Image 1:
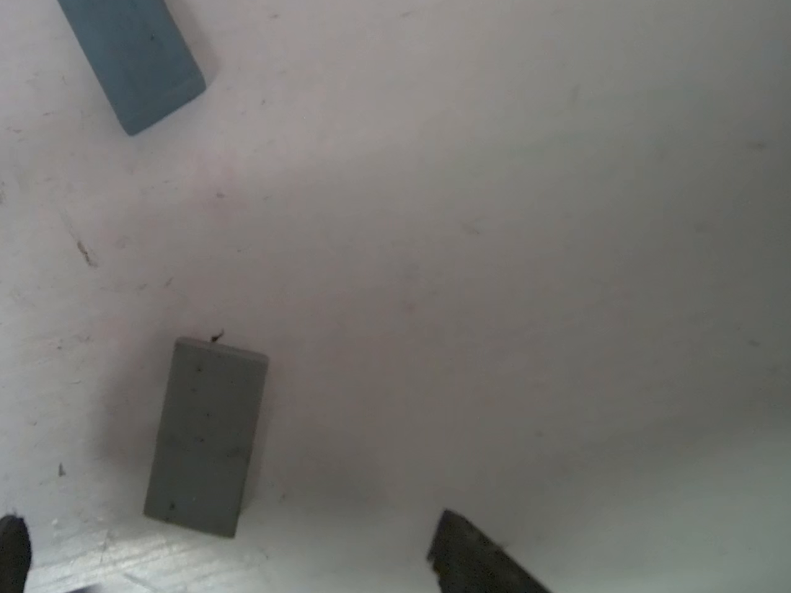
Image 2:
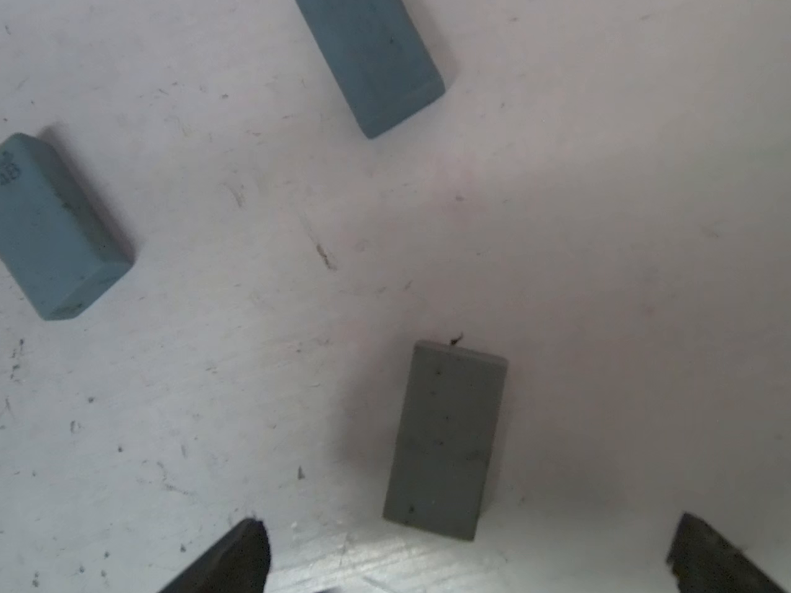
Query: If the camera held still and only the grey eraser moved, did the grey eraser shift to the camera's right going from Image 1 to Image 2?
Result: yes
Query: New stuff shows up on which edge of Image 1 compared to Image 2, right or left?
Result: right
